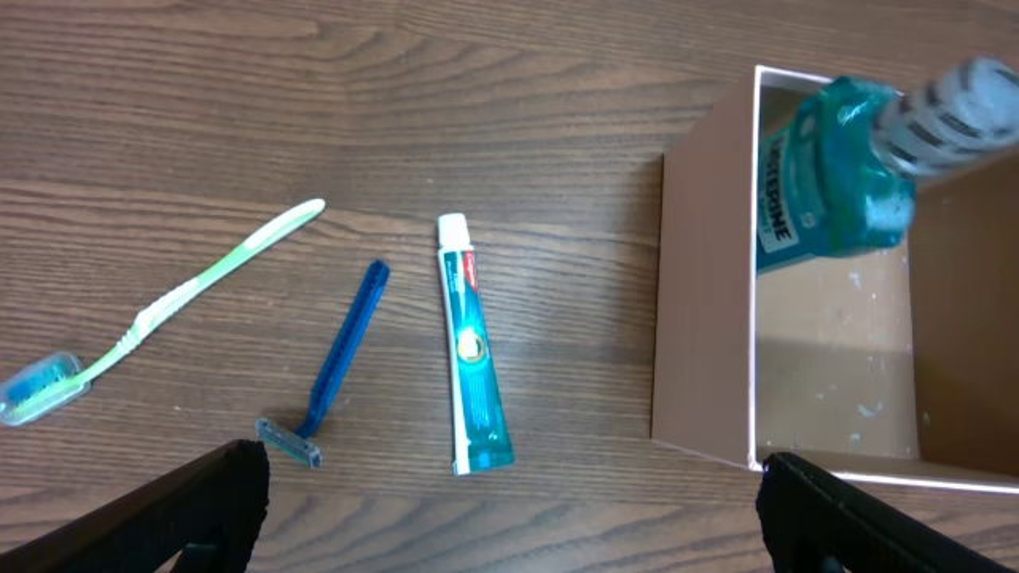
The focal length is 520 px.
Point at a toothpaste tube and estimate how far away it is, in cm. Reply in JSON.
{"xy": [483, 448], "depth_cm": 28.4}
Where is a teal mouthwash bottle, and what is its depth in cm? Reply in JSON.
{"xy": [868, 140], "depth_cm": 19.5}
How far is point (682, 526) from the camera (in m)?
0.301
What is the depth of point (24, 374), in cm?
25.7
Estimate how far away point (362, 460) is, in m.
0.283
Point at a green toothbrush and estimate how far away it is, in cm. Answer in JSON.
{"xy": [51, 382], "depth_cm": 25.9}
